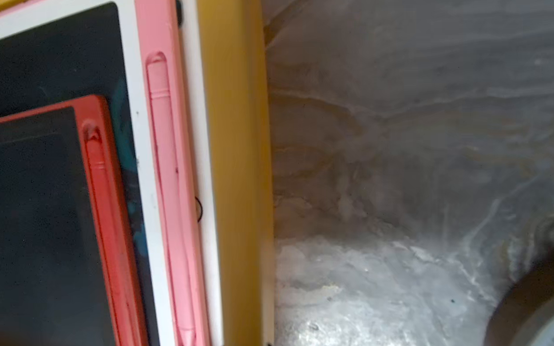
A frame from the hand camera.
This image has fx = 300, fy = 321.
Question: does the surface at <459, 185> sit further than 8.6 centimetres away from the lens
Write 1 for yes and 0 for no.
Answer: 1

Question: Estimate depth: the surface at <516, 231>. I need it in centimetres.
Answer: 10.8 centimetres

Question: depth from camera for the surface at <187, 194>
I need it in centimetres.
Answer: 11.1 centimetres

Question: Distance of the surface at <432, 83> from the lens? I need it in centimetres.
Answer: 10.9 centimetres

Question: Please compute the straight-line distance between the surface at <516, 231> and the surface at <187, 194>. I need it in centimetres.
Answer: 11.5 centimetres

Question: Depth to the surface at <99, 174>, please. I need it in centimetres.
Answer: 11.6 centimetres

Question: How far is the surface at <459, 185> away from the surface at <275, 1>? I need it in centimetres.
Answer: 9.2 centimetres

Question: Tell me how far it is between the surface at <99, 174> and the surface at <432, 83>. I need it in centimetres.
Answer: 12.9 centimetres

